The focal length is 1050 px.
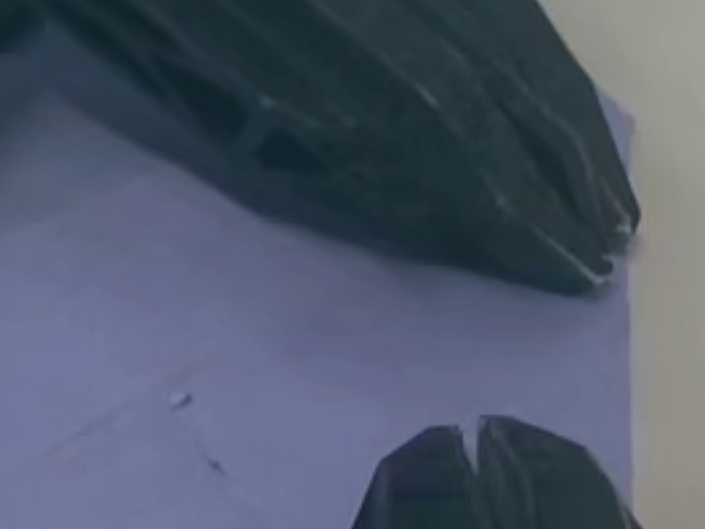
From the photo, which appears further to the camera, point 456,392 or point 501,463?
point 456,392

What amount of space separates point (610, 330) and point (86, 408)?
0.057m

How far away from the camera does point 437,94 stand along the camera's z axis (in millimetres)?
99

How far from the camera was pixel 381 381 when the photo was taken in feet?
0.360

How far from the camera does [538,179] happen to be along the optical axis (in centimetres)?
10.5

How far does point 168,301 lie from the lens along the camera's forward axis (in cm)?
11.4

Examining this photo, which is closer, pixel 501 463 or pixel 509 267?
pixel 501 463

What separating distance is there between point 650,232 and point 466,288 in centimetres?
2.4

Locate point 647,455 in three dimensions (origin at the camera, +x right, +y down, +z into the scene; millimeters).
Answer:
(31, 20, 106)

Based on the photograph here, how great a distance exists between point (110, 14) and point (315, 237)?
3.2cm

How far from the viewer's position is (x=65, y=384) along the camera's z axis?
108 millimetres

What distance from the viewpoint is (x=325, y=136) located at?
4.01 inches

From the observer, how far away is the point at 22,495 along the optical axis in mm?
100

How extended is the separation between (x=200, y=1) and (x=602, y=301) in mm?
53

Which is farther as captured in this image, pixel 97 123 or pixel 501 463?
pixel 97 123

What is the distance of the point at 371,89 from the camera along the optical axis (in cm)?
9.9

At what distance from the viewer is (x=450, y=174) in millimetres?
102

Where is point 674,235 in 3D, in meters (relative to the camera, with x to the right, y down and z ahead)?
(0.038, -0.003, 0.122)

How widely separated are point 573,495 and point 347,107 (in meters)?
0.043

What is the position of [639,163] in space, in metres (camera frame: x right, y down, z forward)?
(0.035, -0.012, 0.128)
